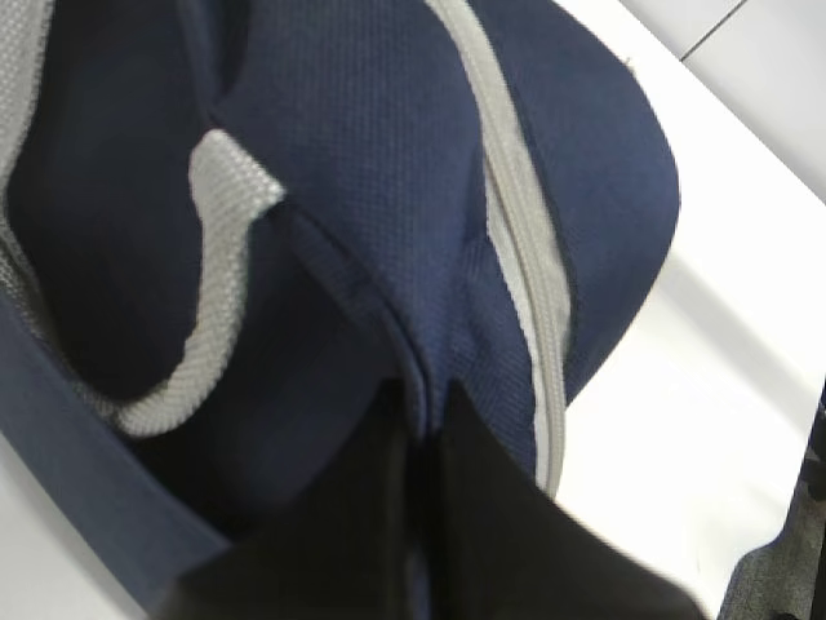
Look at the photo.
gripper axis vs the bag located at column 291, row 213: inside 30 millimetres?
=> no
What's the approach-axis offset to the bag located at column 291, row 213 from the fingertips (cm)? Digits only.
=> 0.8
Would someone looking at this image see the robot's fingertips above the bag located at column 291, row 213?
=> no
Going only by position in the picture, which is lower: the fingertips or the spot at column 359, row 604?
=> the spot at column 359, row 604
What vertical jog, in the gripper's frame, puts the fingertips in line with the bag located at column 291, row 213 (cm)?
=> up by 4.5
